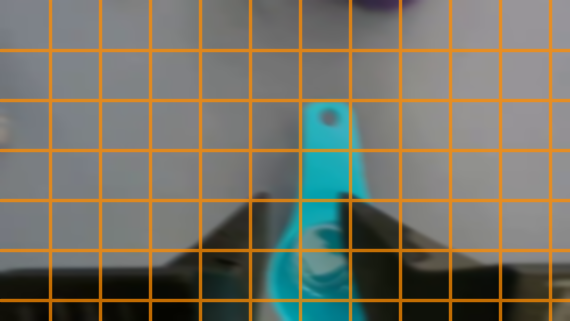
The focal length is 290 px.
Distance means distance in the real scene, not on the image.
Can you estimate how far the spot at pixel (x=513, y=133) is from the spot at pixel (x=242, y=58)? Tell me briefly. I get 7.5 inches.
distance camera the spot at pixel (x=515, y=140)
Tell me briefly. 7.8 inches.
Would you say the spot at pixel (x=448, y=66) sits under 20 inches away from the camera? yes
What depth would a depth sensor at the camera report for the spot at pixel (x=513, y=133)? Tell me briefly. I'd say 7.8 inches.
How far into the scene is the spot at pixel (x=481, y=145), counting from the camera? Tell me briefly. Around 7.8 inches.
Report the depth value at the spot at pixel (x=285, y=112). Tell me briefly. About 7.8 inches from the camera.
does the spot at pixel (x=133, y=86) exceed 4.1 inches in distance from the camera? yes
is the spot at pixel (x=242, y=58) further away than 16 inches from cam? no
